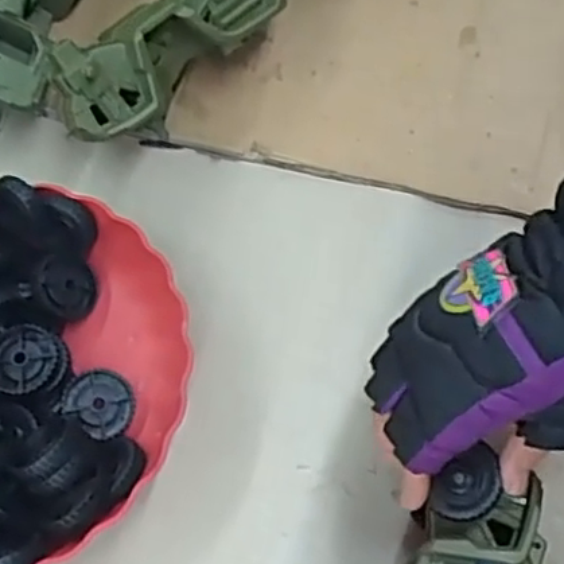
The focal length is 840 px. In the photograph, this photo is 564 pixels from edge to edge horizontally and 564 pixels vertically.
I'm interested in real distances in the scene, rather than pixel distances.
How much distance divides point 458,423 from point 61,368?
260mm

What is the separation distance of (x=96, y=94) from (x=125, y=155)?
0.233ft

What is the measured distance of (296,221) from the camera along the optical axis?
23.65 inches

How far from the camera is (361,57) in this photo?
0.63 m

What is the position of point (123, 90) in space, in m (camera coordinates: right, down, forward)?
(-0.107, -0.128, 0.566)

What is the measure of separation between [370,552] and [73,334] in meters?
0.24

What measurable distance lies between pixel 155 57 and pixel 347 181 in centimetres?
16.1

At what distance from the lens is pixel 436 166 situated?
58.7cm

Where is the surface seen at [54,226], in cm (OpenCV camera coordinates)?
(-14.8, -3.6, 55.2)

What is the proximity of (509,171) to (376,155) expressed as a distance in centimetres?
9.4

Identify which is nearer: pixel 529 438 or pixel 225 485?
pixel 529 438

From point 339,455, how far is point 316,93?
26.6 centimetres

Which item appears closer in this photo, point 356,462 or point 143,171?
point 356,462

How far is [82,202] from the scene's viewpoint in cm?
55.0

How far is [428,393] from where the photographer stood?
39.1cm

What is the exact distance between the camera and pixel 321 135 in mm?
600

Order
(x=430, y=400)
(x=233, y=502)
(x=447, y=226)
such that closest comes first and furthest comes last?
1. (x=430, y=400)
2. (x=233, y=502)
3. (x=447, y=226)

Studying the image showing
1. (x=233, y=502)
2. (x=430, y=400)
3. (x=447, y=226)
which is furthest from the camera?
(x=447, y=226)

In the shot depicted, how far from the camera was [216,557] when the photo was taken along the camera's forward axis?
1.622ft

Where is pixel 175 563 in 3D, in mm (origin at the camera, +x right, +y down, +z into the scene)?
(-62, 164, 492)

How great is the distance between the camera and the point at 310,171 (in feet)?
1.96

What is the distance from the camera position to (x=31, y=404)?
0.52m
